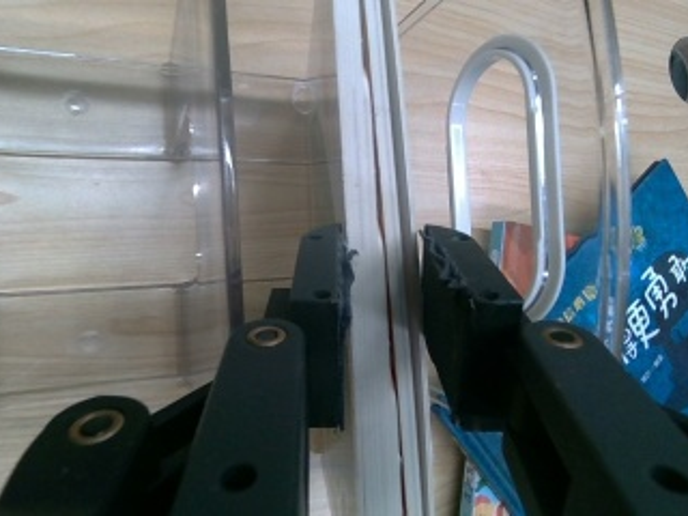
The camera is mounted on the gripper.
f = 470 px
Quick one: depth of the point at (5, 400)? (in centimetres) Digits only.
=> 18.1
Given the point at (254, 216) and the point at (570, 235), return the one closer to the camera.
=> point at (254, 216)
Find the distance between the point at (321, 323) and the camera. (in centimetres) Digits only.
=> 7.7
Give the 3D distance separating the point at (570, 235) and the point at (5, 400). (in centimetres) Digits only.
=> 29.8
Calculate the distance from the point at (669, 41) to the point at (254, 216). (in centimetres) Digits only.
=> 33.5
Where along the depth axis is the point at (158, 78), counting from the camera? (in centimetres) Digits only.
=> 20.5
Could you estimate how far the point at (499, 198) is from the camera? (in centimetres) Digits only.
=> 28.0
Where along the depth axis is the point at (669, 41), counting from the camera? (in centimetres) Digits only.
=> 34.2
